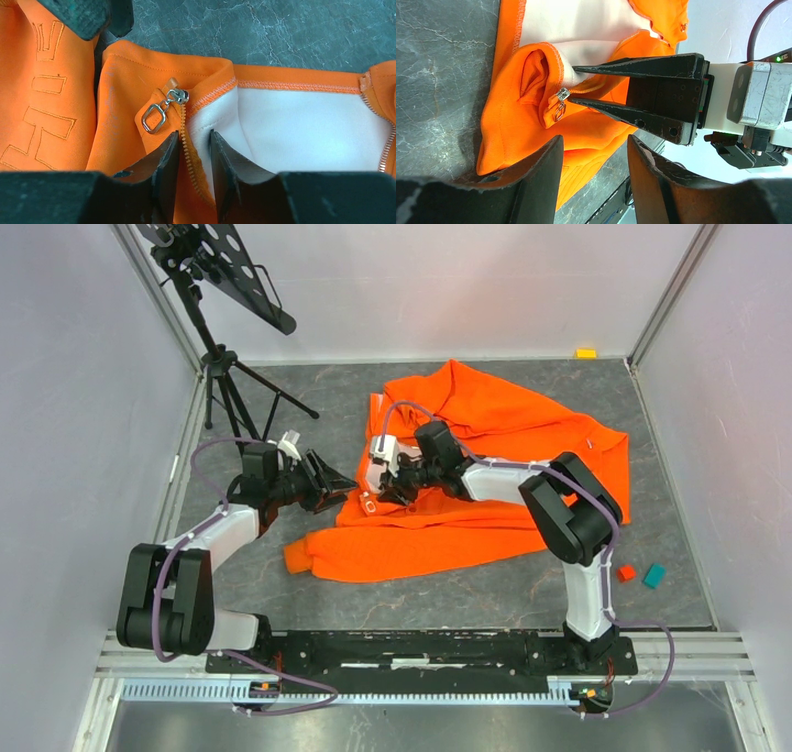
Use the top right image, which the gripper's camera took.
Projected onto the approach axis, the distance from the fingertips to the slider at pixel 562,96 comes to 5.1 cm.
Relative to the gripper, the slider at pixel 562,96 is on the left.
